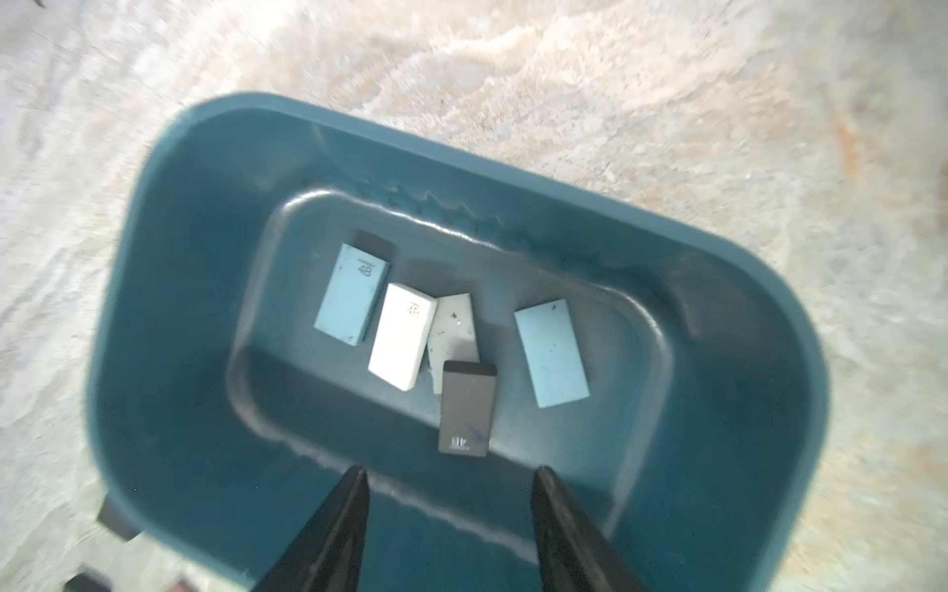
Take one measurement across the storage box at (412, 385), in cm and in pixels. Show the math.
Actual span ≈ 24.7 cm
Edges: (107, 293), (801, 503)
Span in the image = sqrt((801 - 107)^2 + (503 - 293)^2) = 725 px
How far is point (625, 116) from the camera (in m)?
0.164
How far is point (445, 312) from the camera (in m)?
0.165
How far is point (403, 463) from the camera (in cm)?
18.0
